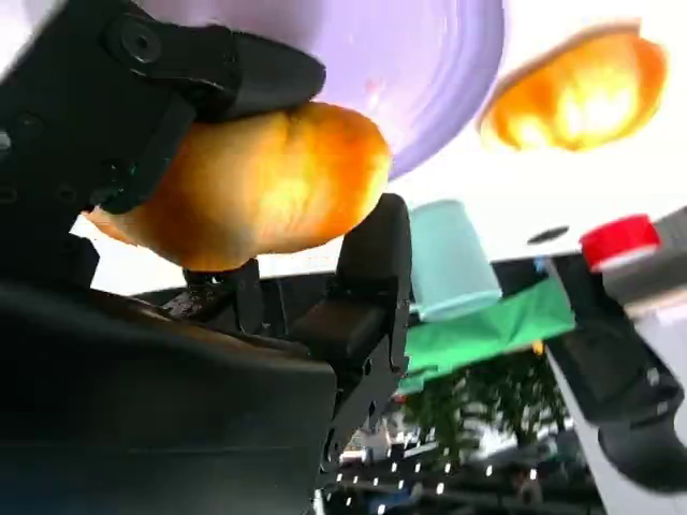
Based on this photo, what's the distance between the blurred bread seen at (575, 91) and the plate seen at (429, 64)?
About 8.6 centimeters apart.
is the blurred bread seen at (575, 91) more distant from the lens than the spot at (609, 187)
no
What's the depth to the plate seen at (429, 64)?
The plate seen at (429, 64) sits about 21.3 centimeters away.
From where this photo was taken, how far away is the spot at (452, 479)?
It's about 505.5 centimeters away.
